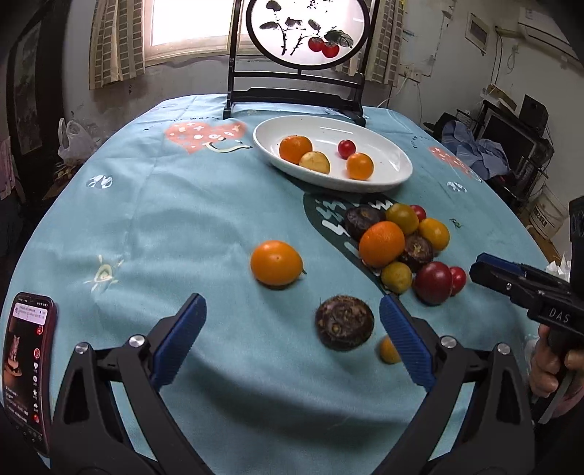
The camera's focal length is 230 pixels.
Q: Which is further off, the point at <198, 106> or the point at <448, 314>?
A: The point at <198, 106>
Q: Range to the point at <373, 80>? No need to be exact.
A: 870 mm
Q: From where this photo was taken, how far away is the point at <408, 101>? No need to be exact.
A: 1097 mm
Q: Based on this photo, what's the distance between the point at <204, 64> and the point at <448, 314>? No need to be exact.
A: 1279 mm
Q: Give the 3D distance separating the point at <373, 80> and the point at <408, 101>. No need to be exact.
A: 406 mm
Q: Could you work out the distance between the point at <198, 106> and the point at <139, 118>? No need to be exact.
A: 170 mm
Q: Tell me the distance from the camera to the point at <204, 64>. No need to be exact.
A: 832 mm
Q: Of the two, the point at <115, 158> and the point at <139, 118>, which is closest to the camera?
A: The point at <115, 158>
